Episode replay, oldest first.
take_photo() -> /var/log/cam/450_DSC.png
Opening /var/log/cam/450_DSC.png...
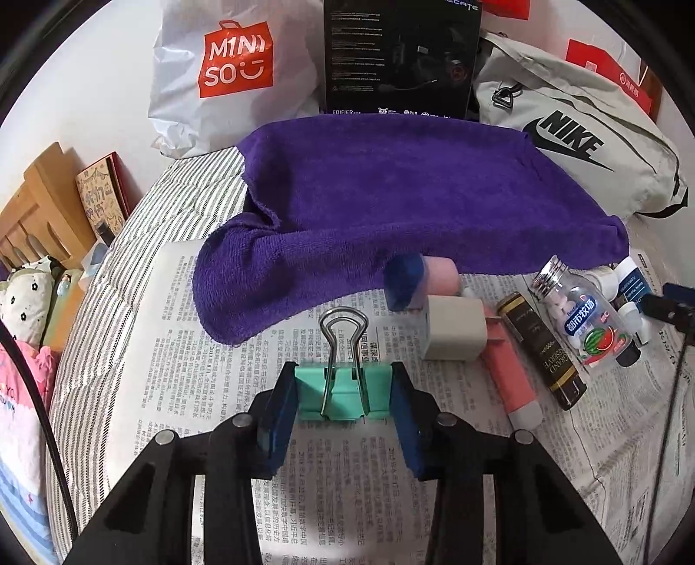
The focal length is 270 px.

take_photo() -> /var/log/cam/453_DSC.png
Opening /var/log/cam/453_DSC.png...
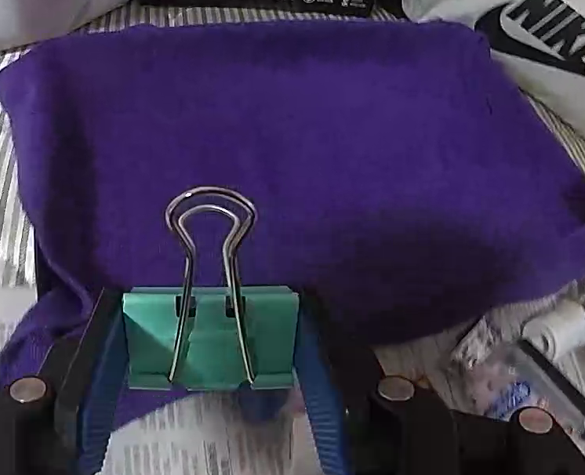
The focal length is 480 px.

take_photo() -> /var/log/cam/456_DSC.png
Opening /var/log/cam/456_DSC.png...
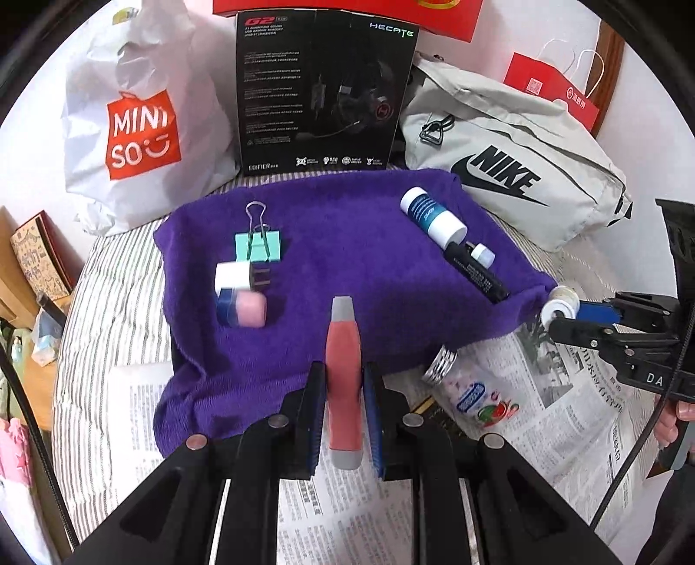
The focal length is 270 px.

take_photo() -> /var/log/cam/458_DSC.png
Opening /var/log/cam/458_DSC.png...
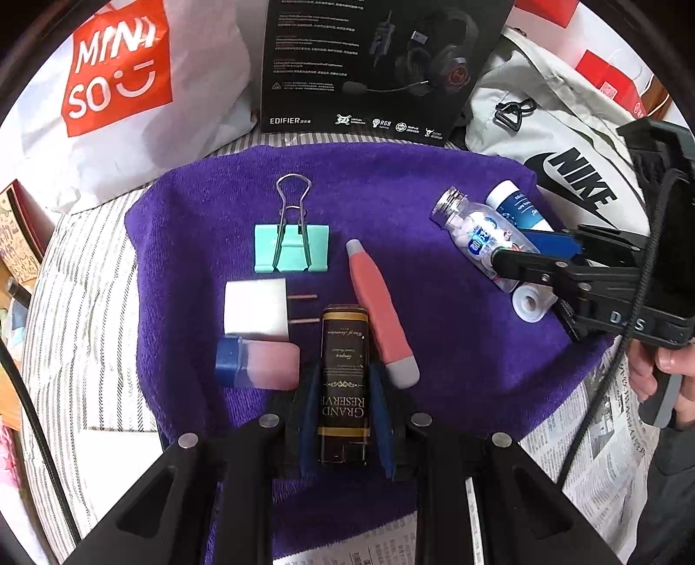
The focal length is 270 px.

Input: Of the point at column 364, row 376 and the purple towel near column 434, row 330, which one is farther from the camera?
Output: the purple towel near column 434, row 330
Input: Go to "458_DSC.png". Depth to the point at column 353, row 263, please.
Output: 14.8 cm
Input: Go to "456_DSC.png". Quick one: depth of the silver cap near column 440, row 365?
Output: 17.0 cm
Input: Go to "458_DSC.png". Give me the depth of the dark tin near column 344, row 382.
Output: 11.6 cm
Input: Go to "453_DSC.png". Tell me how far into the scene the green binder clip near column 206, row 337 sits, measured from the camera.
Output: 10.9 cm
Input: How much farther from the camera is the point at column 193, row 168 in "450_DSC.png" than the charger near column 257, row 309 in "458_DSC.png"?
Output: 15.3 cm
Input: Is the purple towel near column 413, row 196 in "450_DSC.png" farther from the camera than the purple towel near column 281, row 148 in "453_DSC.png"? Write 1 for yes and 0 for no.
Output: 0
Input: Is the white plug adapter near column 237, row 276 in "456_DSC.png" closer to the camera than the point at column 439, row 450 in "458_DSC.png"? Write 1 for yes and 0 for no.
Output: 0
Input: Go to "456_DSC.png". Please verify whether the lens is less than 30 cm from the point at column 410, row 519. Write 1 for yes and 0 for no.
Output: 1
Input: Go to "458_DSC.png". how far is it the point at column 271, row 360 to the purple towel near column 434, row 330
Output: 9.6 cm
